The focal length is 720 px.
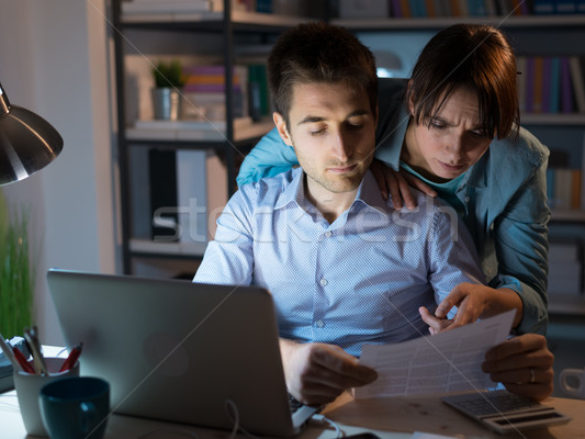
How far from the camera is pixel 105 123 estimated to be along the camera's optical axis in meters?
2.59

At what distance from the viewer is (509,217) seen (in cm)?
157

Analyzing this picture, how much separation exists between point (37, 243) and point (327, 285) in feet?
4.68

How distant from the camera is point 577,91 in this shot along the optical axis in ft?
9.74

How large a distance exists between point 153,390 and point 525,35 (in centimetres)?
286

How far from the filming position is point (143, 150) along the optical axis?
284 centimetres

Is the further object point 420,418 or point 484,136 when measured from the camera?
point 484,136

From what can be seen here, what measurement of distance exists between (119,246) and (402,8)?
156 cm

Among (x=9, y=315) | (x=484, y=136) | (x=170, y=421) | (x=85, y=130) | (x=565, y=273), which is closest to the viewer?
(x=170, y=421)

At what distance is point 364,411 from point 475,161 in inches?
23.9

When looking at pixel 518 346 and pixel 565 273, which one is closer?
pixel 518 346

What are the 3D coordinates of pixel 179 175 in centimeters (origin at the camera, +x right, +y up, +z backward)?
(-41, 16, -262)

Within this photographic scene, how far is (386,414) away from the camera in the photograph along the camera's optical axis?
1.04m

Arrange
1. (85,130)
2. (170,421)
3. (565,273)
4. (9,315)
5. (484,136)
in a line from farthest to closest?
1. (565,273)
2. (85,130)
3. (9,315)
4. (484,136)
5. (170,421)

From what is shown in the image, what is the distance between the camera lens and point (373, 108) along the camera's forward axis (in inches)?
59.0

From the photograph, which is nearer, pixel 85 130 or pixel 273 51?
pixel 273 51

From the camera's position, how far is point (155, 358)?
3.24 ft

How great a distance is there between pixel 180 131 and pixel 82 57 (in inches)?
16.1

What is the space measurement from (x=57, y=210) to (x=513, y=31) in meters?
2.05

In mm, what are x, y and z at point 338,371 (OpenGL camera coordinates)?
(65, -213, -1012)

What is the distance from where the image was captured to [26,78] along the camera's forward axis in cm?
246

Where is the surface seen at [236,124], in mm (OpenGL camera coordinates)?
(-200, 339, -2586)

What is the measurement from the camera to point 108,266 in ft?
8.75
